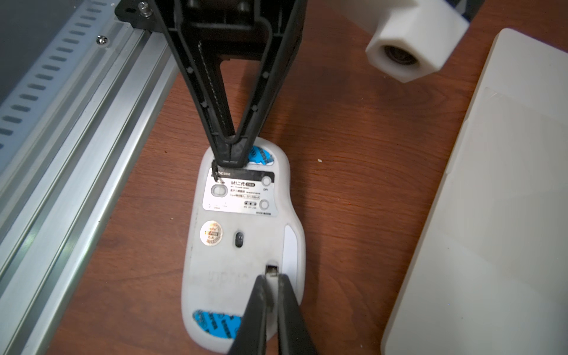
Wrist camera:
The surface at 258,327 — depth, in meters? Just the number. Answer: 0.068
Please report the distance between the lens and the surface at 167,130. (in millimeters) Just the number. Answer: 168
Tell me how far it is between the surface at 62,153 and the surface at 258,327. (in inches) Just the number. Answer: 7.9
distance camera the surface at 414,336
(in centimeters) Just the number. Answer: 11.4
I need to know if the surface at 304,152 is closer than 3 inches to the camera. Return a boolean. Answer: False
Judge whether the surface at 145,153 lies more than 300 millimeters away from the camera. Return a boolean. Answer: False
